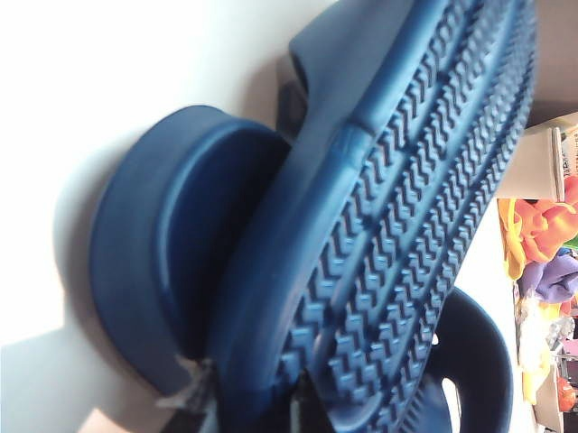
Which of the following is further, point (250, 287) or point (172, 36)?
point (172, 36)

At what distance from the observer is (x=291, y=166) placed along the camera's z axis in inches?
4.38

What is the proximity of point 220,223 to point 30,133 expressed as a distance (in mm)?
51

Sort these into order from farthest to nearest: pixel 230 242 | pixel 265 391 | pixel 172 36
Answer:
pixel 172 36, pixel 230 242, pixel 265 391

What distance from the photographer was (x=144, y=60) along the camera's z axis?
0.128 meters

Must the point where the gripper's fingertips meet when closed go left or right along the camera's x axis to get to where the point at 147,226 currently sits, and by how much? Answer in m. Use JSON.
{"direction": "left", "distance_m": 0.028}

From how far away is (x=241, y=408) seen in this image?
0.084 meters

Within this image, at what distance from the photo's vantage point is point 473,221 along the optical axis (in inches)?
6.39

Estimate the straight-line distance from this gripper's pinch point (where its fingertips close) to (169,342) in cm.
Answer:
2.5

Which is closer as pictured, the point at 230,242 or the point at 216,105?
the point at 230,242

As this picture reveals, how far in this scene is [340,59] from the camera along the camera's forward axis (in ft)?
0.438

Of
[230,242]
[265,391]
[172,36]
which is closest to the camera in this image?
[265,391]

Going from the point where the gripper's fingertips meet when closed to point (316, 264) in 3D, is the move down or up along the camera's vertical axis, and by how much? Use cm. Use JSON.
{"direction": "up", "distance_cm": 2.7}

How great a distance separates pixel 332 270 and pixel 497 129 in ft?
0.368

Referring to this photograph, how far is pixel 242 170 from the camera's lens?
4.80 inches

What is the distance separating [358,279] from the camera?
0.108 m

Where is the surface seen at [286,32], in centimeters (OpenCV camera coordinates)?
(-0.5, -8.8, 19.6)

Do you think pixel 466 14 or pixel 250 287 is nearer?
pixel 250 287

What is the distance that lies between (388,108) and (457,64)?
4.3cm

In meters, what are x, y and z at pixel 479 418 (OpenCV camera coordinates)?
(0.080, 0.088, 0.180)

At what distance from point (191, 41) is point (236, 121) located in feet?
0.146

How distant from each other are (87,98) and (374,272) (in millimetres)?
92

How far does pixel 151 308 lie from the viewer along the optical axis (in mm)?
102

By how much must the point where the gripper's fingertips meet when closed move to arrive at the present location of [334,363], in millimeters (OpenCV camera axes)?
(19, -2, 8)

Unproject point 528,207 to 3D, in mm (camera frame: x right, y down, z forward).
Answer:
(403, -18, 716)

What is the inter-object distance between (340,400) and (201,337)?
0.039m

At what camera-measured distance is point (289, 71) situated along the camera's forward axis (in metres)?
0.196
